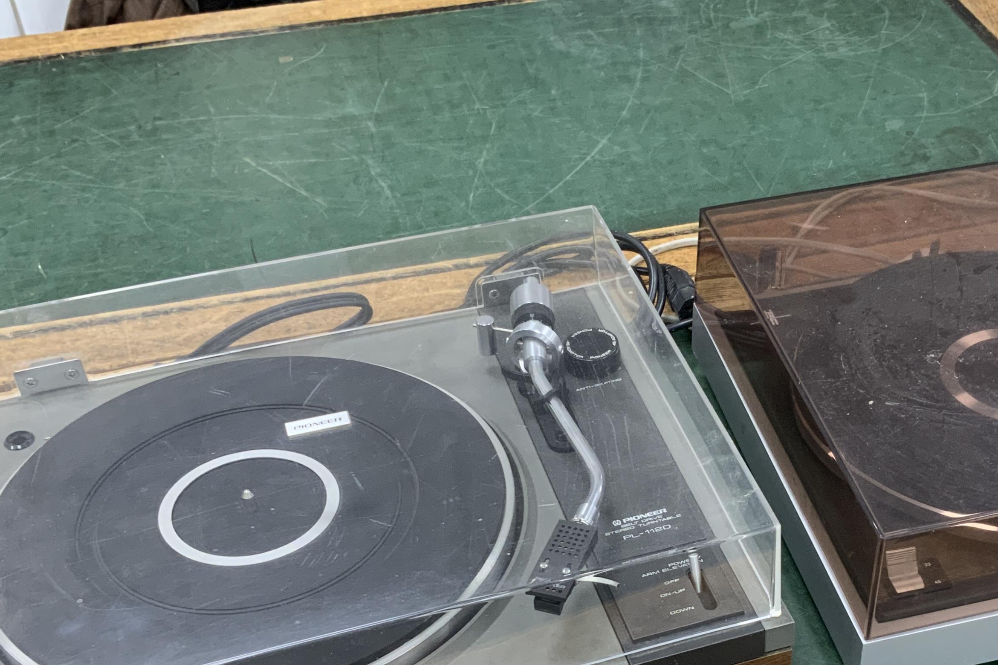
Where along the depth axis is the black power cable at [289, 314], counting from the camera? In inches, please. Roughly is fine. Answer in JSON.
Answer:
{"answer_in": 44}
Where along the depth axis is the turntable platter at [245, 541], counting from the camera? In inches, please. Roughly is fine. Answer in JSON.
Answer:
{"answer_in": 37}
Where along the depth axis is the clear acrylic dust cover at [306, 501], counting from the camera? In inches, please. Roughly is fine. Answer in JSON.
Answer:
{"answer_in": 37}
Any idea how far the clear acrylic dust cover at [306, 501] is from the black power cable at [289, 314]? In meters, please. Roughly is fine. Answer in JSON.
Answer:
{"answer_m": 0.20}
